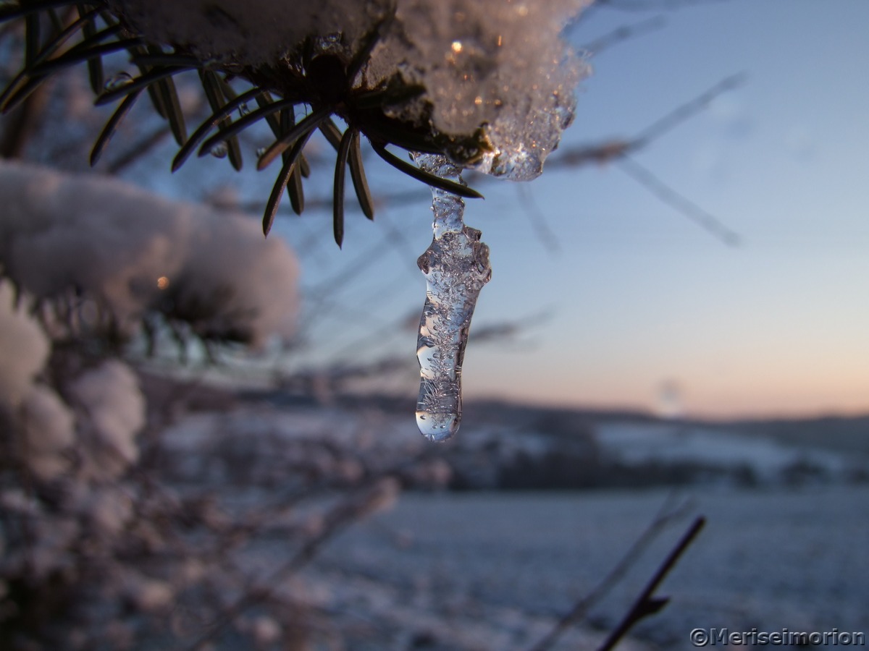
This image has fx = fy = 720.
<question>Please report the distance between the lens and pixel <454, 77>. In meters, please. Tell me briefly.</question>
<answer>The camera sees pixel <454, 77> at a depth of 0.088 m.</answer>
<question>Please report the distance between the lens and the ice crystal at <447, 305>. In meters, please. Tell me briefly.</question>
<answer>The camera sees the ice crystal at <447, 305> at a depth of 0.121 m.</answer>
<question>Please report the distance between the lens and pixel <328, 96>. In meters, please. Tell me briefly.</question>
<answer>The camera sees pixel <328, 96> at a depth of 0.101 m.</answer>
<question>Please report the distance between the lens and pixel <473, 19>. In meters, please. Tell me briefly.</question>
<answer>The camera sees pixel <473, 19> at a depth of 0.086 m.</answer>
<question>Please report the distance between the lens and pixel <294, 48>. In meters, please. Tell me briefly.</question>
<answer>The camera sees pixel <294, 48> at a depth of 0.098 m.</answer>
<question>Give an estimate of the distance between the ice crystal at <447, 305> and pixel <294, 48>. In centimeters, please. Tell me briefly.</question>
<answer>From the ice crystal at <447, 305> to pixel <294, 48> it is 4.6 cm.</answer>
